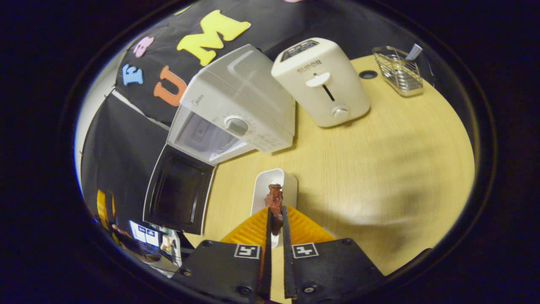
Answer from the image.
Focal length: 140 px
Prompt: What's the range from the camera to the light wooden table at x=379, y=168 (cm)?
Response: about 15.0 cm

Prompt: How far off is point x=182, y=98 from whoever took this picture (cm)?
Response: about 17.7 cm

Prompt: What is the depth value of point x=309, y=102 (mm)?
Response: about 201 mm

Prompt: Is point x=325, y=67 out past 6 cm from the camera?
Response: yes

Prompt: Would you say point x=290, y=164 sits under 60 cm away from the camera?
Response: yes

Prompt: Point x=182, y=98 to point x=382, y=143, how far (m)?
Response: about 0.341 m

